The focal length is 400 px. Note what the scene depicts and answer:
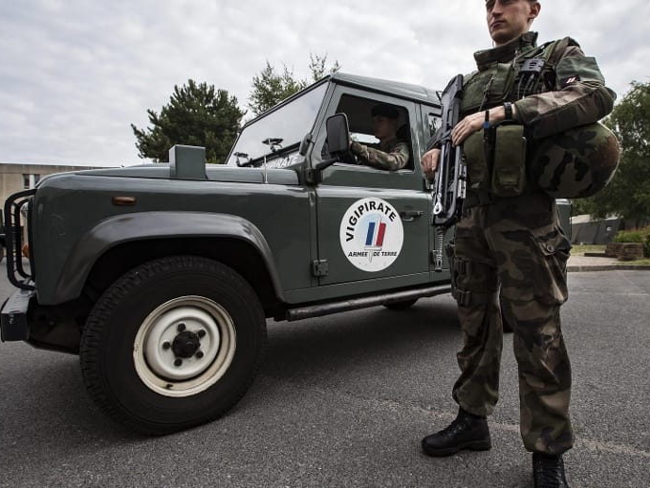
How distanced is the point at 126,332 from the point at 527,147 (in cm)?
183

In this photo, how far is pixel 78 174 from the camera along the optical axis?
1.91 meters

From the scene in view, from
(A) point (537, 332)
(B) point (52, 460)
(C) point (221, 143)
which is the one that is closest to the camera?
(A) point (537, 332)

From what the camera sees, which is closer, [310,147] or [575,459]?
[575,459]

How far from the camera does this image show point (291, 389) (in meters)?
2.40

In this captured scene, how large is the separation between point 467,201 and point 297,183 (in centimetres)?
109

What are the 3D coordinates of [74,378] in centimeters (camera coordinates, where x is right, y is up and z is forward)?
(-162, -87, 270)

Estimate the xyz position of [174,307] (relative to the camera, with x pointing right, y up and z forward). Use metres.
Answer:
(-0.72, -0.30, 1.99)

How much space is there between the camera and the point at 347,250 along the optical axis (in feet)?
8.35

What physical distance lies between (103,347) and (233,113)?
71.5ft

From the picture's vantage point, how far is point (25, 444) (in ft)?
6.12

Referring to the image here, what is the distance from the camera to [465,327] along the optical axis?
5.65 feet

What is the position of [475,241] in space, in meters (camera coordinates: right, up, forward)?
(0.65, 0.01, 1.69)

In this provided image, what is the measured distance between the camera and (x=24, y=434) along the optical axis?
1.96 meters

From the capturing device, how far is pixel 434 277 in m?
3.01

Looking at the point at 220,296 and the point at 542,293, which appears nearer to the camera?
the point at 542,293

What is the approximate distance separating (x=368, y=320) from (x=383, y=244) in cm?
170

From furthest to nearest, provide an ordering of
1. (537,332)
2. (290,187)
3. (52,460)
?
(290,187) → (52,460) → (537,332)

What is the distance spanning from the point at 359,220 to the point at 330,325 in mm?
1757

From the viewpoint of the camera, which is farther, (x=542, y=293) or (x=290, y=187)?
(x=290, y=187)

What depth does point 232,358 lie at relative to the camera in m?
2.05

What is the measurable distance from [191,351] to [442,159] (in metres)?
1.47

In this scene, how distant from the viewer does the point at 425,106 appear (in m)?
3.13
